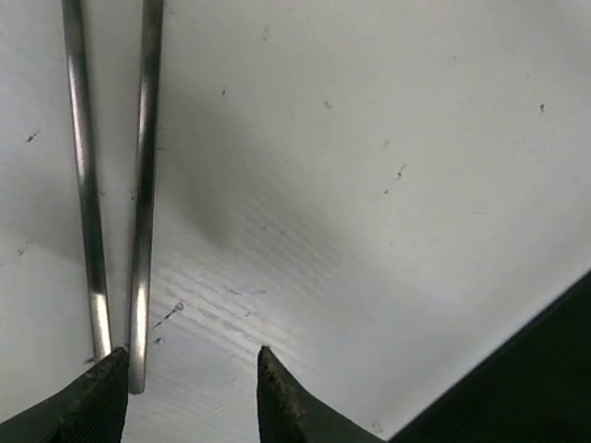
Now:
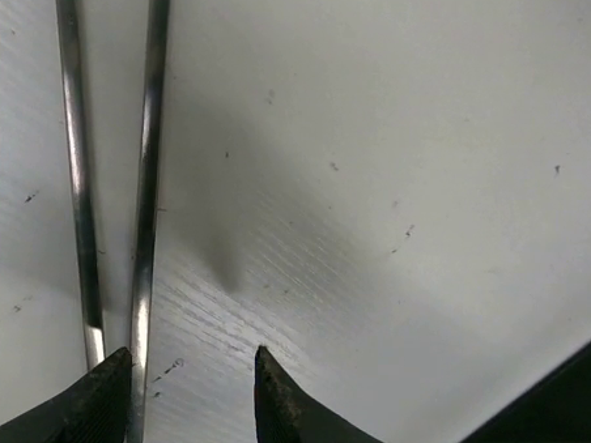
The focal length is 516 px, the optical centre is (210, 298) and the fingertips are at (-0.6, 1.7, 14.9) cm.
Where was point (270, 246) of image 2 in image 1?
[261, 210]
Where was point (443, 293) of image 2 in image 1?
[434, 235]
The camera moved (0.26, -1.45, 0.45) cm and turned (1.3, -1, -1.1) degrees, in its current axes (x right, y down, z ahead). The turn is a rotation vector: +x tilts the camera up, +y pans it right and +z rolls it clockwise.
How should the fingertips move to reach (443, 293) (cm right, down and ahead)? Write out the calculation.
Same point in image 1: (434, 235)
Lens distortion: small
With the camera's turn undone = (434, 235) rotated by (-1.3, 1, 1.1) degrees = (445, 251)
Parallax in y = 251 - 293 = -42 px
Pixels from centre = 251 - 298 = -47 px
Depth = (focal length × move down - pixels from centre × move ahead) / parallax = (516 × (-1.45) - (-47) × 0.45) / (-42) = (-748.2 - (-21.15)) / (-42) = -727.05 / (-42) = 17.3 cm
Right of the camera = (x - centre x) × depth / focal length = (443 - 210) × 17.3 / 516 = 7.8 cm
Down from the camera = (y - centre y) × depth / focal length = (293 - 298) × 17.3 / 516 = -0.2 cm
Offset = (right, down, depth) - fingertips = (7.8, -0.2, 17.3) - (-0.6, 1.7, 14.9) = (8.4, -1.9, 2.4) cm
Would the fingertips close on that exact spot? no
